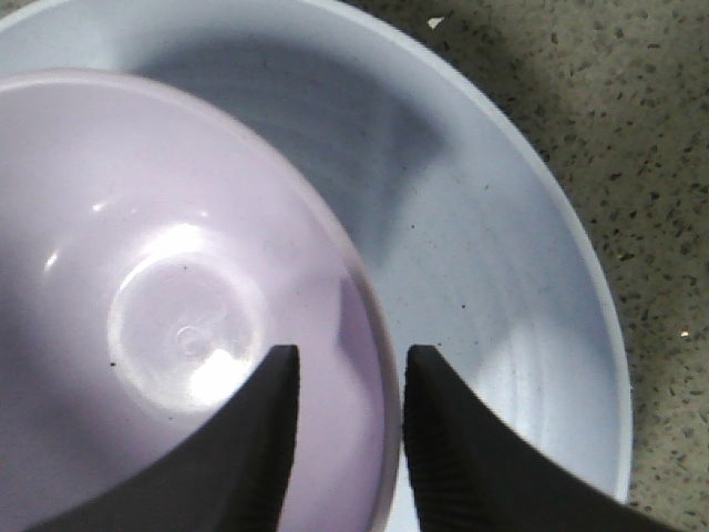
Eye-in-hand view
- measured depth of the bowl located at (166, 278): 156 mm.
- greater camera distance (the spot at (445, 402), the spot at (101, 451)): The spot at (101, 451).
- the spot at (475, 290) depth: 138 mm.
- the spot at (367, 154) distance from viewpoint: 141 mm.
- real distance the spot at (442, 99) to the bowl located at (166, 278): 90 mm.
